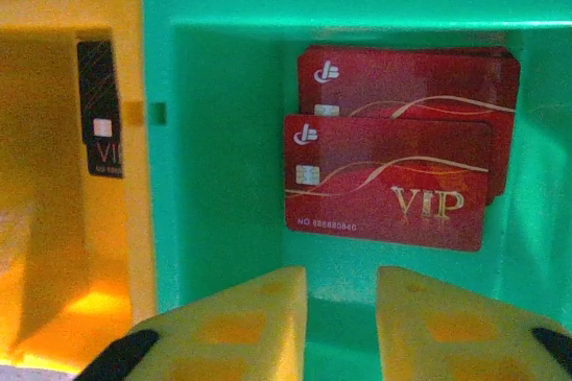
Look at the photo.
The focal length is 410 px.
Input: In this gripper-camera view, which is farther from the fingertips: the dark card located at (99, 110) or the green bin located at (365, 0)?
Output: The dark card
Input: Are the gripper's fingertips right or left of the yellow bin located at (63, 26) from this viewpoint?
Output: Right
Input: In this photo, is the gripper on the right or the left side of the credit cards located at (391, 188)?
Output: Left
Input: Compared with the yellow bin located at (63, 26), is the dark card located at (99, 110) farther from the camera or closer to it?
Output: Farther
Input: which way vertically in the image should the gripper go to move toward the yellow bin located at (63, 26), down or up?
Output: Up
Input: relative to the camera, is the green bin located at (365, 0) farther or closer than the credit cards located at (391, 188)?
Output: Closer
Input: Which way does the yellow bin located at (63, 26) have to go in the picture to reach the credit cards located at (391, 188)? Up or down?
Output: Down
